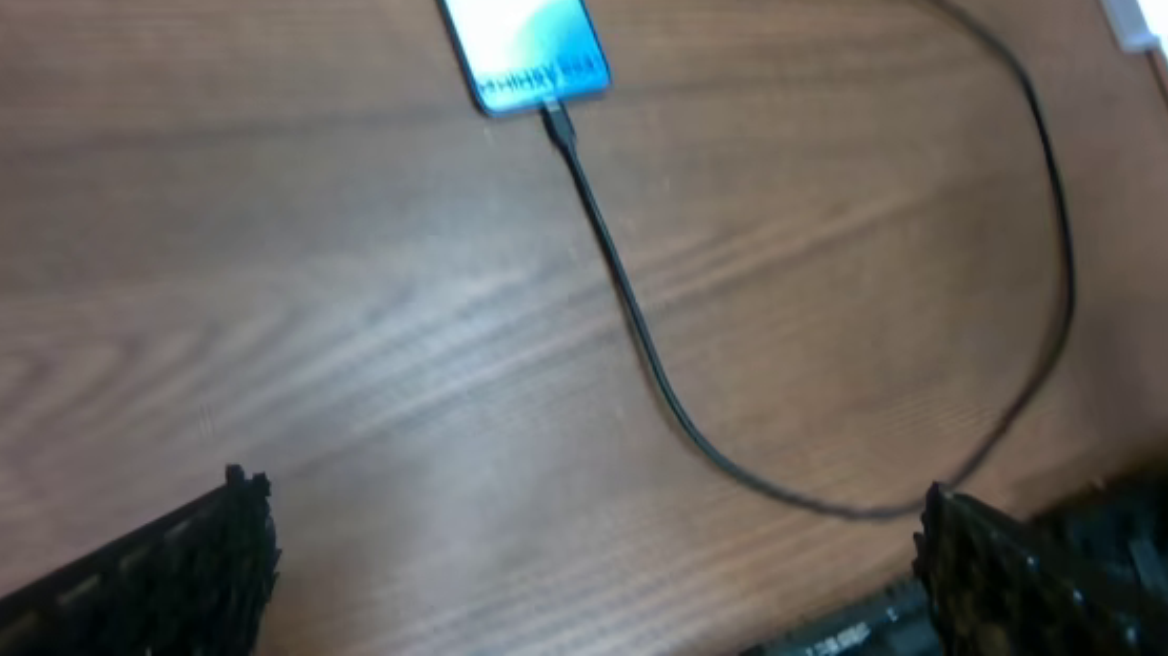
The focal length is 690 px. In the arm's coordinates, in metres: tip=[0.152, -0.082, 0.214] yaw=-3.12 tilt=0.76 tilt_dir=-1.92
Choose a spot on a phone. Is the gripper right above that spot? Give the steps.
Phone: pixel (533, 59)
Going straight down, the gripper lands at: (434, 469)
Offset right in the image ≈ 0.035 m
Offset up in the image ≈ 0.205 m
Image right, in the arm's axes = (cos(yaw), sin(yaw)) = (cos(-3.12), sin(-3.12)) = (-1.000, -0.022)
Image up, in the arm's axes = (-sin(yaw), cos(yaw)) = (0.022, -1.000)
Move = offset right × image right + offset up × image up = 0.035 × (-1.000, -0.022) + 0.205 × (0.022, -1.000) = (-0.030, -0.206) m
Target = tip + move = (0.152, -0.082) + (-0.030, -0.206) = (0.122, -0.288) m
Distance to move = √((-0.030)² + (-0.206)²) = 0.208 m
Lined up (within 0.02 m)? 0.208 ≥ 0.02, so no
